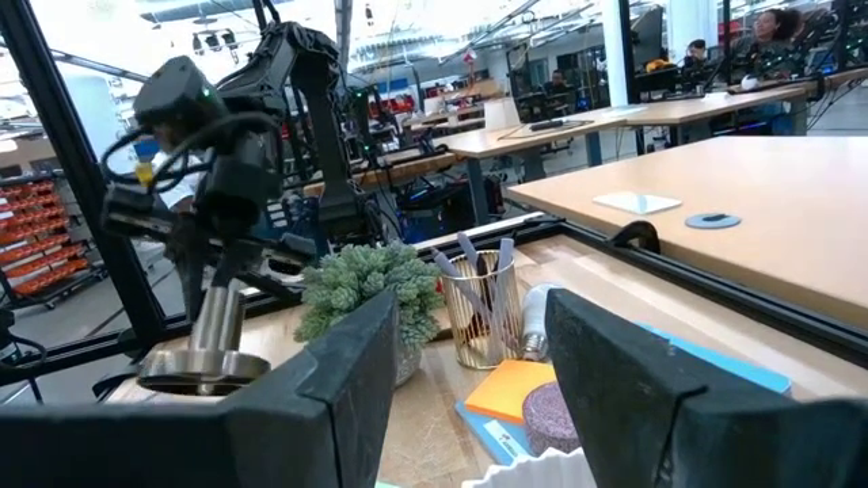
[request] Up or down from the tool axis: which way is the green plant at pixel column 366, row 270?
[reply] Down.
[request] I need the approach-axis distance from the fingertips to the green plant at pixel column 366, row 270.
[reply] 0.329 m.
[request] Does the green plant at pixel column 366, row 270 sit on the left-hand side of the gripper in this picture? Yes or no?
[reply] Yes.
